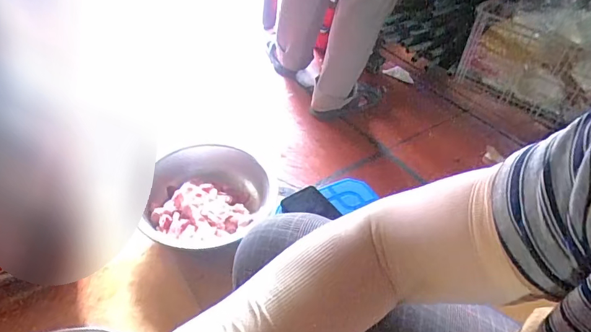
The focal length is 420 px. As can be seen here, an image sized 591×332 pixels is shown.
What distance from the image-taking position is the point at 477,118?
1.314 m

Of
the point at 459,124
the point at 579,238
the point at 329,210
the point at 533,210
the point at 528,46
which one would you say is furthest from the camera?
the point at 459,124

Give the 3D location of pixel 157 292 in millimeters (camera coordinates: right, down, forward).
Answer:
(-298, 272, 897)

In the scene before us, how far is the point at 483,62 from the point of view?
1.250 metres

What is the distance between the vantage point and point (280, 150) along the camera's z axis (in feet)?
4.069

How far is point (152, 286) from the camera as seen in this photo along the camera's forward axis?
0.907 meters

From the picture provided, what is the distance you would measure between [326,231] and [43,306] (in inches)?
31.96

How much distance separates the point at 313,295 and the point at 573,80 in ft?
3.749

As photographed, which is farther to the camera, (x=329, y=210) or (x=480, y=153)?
(x=480, y=153)

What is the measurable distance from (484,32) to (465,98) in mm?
198

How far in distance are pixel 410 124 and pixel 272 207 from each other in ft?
1.832

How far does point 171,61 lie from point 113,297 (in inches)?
41.63

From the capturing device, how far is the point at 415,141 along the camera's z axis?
1.399 m

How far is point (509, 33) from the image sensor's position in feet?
3.871

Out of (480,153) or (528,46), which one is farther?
(480,153)

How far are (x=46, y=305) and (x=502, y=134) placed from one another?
1318 millimetres

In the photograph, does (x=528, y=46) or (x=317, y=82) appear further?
(x=317, y=82)

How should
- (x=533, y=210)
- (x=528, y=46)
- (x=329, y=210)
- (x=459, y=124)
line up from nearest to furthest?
(x=533, y=210)
(x=329, y=210)
(x=528, y=46)
(x=459, y=124)

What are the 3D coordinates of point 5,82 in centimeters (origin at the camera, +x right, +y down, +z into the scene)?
(-57.0, -16.4, 82.0)

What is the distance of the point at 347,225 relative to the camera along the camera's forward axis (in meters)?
0.350

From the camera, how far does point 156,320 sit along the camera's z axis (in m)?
0.852

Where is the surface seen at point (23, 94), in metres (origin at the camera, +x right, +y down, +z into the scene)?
(-0.555, -0.146, 0.850)

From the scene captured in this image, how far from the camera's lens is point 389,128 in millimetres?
1395
